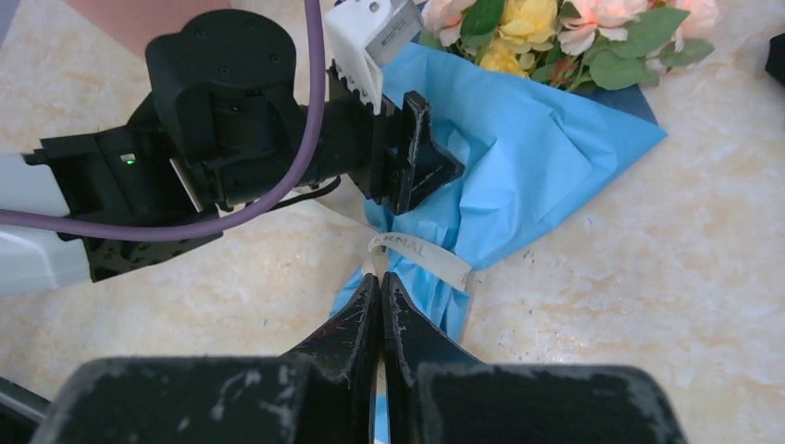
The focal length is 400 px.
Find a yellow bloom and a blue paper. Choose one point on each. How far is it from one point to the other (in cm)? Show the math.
Yellow bloom: pixel (527, 30), depth: about 33.4 cm
Blue paper: pixel (543, 145), depth: about 34.0 cm
Gap in the image plane: about 9.8 cm
Depth gap = 34.0 - 33.4 = 0.6 cm
Distance = sqrt(gap in the image plane^2 + depth gap^2) = sqrt(9.8^2 + 0.6^2) = 9.8 cm
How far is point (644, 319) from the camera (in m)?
0.35
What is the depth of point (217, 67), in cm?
19.3
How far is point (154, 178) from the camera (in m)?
0.23
